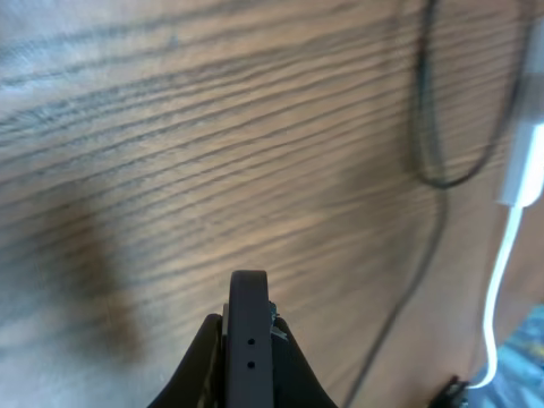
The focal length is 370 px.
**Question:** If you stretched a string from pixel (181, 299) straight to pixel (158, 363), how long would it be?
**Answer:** The distance of pixel (181, 299) from pixel (158, 363) is about 3.7 centimeters.

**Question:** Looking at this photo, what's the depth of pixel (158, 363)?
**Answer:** The z-distance from the camera to pixel (158, 363) is 19.1 centimeters.

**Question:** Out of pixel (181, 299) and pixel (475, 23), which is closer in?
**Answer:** Pixel (181, 299) and pixel (475, 23) differ in depth, and the closer of them is pixel (181, 299).

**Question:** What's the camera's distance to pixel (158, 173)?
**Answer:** From the viewpoint of this photo, pixel (158, 173) is 16.1 centimeters away.

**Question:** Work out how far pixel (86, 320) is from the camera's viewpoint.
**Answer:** The depth of pixel (86, 320) is 15.8 centimeters.

